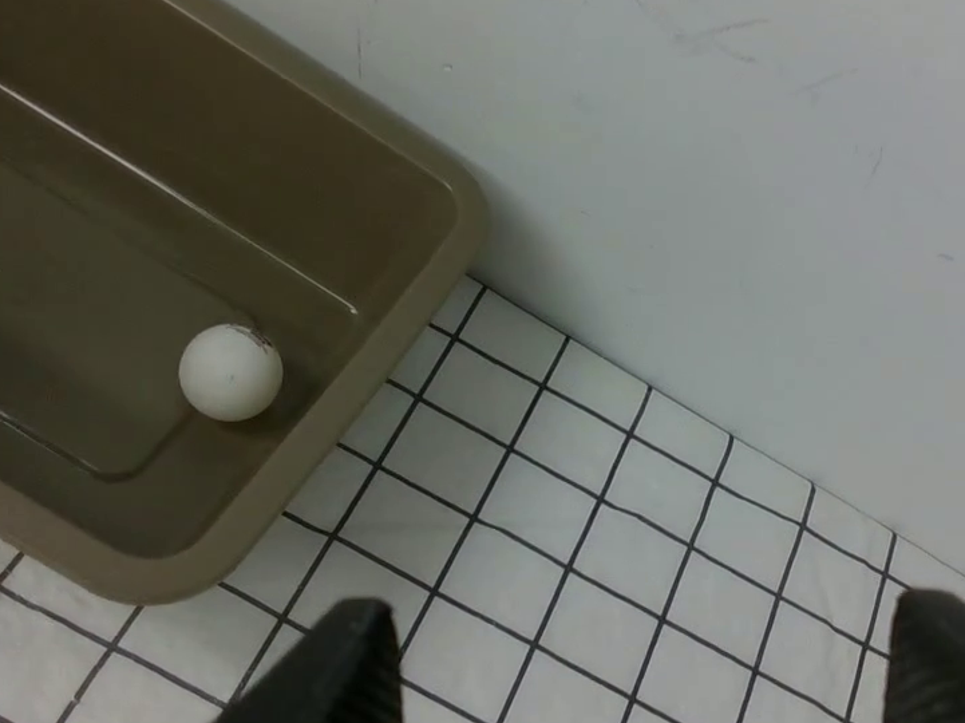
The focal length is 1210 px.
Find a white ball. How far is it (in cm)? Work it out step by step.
Position in the image: (233, 364)
Edge pixels: (184, 350), (274, 395)
Apparent size = sqrt((274 - 184)^2 + (395 - 350)^2) = 101 px
Actual size: about 3.9 cm
Depth = focal length * actual size / apparent size = 1210 * 3.9 / 101 = 46.7 cm
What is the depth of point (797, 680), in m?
0.54
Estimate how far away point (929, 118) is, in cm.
43.4
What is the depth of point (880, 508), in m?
0.60
